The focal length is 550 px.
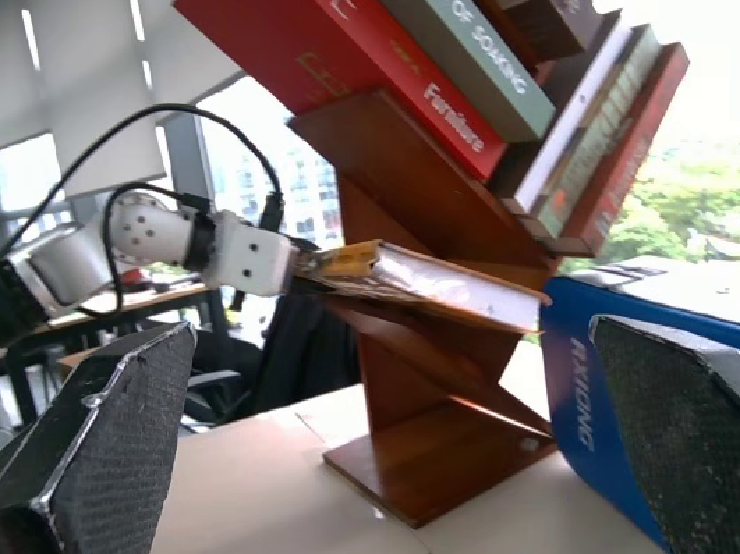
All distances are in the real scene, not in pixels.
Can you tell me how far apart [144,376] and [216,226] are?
13.05 inches

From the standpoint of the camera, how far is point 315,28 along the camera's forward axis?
0.33m

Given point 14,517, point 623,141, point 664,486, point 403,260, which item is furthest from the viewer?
point 623,141

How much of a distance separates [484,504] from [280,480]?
0.645 ft

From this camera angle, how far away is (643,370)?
0.09 m

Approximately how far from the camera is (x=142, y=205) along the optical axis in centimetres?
38.7

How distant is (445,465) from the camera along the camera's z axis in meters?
0.47

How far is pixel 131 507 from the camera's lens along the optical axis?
70 millimetres

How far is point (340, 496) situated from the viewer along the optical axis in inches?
18.53

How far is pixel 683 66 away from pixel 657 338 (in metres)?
0.43

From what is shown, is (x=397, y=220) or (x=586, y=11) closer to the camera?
(x=586, y=11)

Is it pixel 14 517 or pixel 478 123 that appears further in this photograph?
pixel 478 123

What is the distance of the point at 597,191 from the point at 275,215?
0.760 feet

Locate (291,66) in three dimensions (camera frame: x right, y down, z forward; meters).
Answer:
(-0.054, -0.146, 0.378)

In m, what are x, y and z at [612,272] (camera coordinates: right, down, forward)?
(0.156, -0.003, 0.363)

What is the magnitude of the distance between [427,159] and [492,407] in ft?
0.79

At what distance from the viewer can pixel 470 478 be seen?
0.44m

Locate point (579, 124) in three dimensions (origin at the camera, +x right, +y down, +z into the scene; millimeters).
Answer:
(151, -111, 406)

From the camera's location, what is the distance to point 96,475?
0.204ft

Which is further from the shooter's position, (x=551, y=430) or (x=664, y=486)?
(x=551, y=430)

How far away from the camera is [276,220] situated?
39.9 centimetres

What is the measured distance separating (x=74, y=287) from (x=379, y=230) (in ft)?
0.88

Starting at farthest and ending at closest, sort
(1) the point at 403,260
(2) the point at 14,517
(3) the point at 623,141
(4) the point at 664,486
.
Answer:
(3) the point at 623,141 > (1) the point at 403,260 > (4) the point at 664,486 > (2) the point at 14,517
